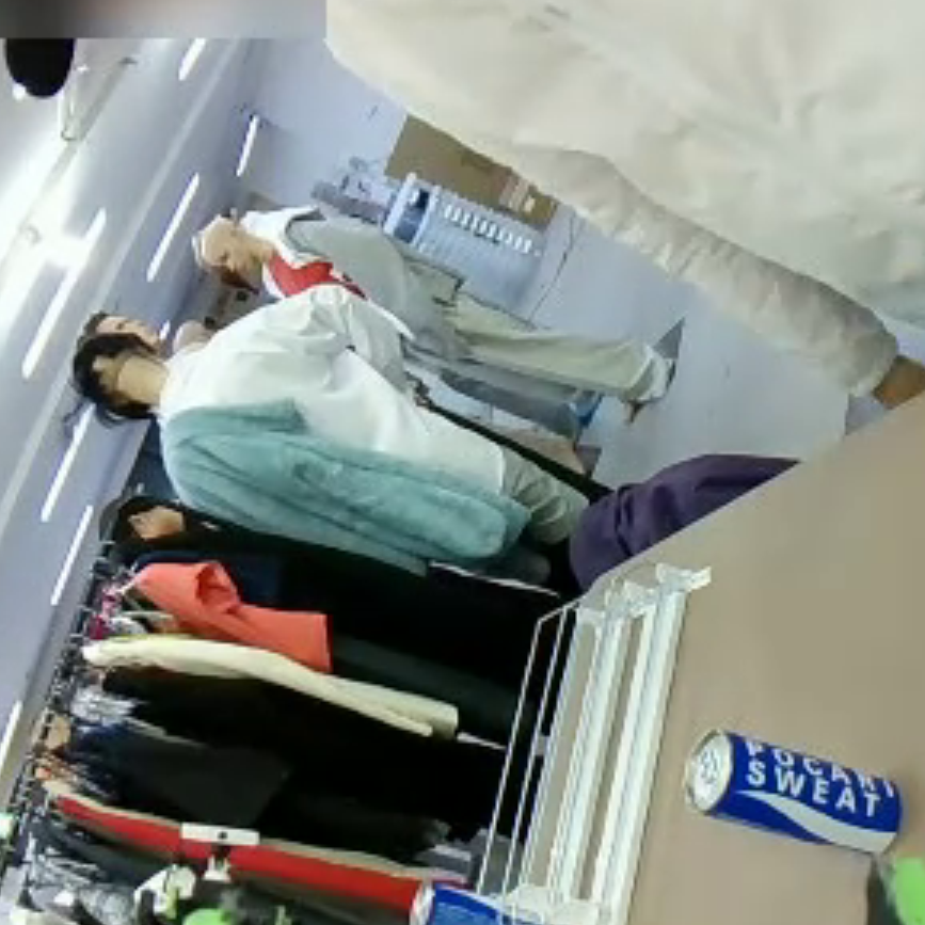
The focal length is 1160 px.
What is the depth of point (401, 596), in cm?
210.9
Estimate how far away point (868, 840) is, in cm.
68.0
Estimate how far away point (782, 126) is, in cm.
68.8
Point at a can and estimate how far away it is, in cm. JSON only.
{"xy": [750, 782], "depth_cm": 64.9}
